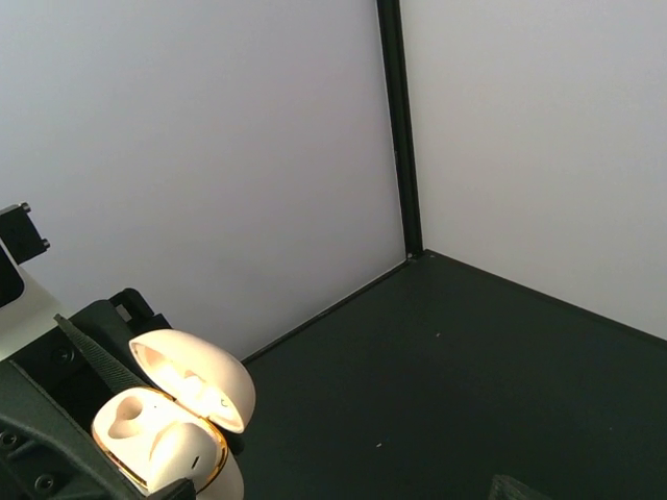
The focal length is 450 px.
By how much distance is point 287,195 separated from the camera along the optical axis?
2.611ft

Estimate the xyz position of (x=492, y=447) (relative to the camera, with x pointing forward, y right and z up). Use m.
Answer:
(0.544, 0.193, -0.239)

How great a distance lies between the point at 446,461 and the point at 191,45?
0.640 metres

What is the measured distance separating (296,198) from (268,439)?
1.323 feet

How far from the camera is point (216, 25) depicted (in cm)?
63.6

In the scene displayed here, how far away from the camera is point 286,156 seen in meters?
0.771

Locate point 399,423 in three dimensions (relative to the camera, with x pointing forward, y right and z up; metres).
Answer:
(0.597, 0.088, -0.230)

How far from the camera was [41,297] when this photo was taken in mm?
192

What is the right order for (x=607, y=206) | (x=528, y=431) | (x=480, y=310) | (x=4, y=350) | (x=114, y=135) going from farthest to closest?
(x=480, y=310), (x=607, y=206), (x=114, y=135), (x=528, y=431), (x=4, y=350)

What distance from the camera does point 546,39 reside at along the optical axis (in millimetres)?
613

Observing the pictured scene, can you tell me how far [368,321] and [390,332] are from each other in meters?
0.052

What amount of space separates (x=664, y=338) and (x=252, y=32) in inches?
29.99

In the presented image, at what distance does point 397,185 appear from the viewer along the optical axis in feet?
3.139

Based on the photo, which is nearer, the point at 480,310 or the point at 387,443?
the point at 387,443

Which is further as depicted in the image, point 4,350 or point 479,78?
point 479,78

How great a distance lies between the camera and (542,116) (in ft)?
2.184

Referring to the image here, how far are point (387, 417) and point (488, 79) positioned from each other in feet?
1.748

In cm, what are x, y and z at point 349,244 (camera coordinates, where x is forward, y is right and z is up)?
(92.1, 3.3, 1.2)

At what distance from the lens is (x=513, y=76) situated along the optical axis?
67.4 cm

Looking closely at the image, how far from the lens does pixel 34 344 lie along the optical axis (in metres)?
0.182

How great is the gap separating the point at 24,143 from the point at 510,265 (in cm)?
78.0

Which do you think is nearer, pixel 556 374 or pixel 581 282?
pixel 556 374

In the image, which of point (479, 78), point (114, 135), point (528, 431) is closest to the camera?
point (528, 431)
